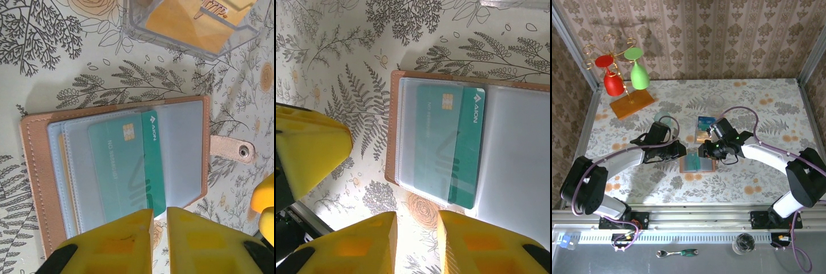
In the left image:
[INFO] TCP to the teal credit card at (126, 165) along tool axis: 2.3 inches
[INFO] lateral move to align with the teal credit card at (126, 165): left: 0.9 inches
